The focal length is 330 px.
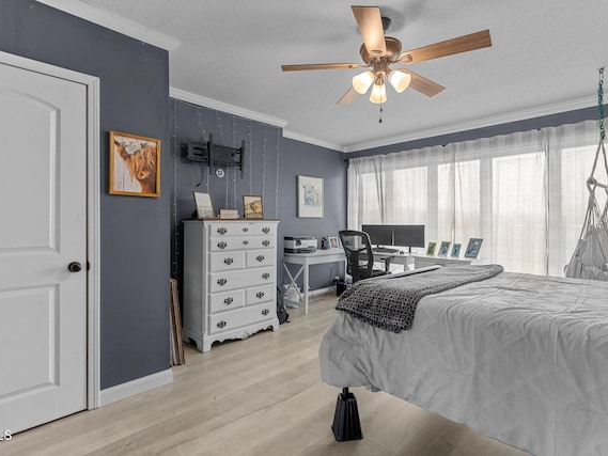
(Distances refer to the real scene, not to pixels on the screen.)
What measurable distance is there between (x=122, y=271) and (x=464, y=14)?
2.75 meters

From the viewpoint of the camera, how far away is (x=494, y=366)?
1274mm

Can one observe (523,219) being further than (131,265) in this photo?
Yes

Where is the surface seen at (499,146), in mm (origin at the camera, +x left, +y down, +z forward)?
(-2381, -987, 3969)

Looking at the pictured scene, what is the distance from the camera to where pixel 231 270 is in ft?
10.7

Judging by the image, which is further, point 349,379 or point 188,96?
point 188,96

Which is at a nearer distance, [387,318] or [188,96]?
[387,318]

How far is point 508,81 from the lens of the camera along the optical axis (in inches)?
117

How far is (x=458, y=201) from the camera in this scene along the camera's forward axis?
4339 mm

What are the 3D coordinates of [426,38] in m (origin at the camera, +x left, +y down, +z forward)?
(-0.86, -1.33, 2.31)

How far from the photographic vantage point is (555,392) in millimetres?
1132

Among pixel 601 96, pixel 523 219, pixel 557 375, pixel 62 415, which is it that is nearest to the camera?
pixel 557 375

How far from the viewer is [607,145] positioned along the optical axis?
3229 mm

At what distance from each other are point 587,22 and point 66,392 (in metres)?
3.95

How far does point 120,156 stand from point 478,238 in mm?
3905

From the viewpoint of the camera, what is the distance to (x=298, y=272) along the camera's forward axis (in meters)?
4.72

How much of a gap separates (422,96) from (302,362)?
2813 millimetres

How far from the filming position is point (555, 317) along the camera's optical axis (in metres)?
1.23

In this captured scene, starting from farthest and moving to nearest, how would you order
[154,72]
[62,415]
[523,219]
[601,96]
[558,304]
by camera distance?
[523,219], [601,96], [154,72], [62,415], [558,304]

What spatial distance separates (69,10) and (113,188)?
1.07 meters

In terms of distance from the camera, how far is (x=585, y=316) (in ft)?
4.06

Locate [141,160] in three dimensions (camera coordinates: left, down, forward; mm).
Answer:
(1122, -466, 2373)

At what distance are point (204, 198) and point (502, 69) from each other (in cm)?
301
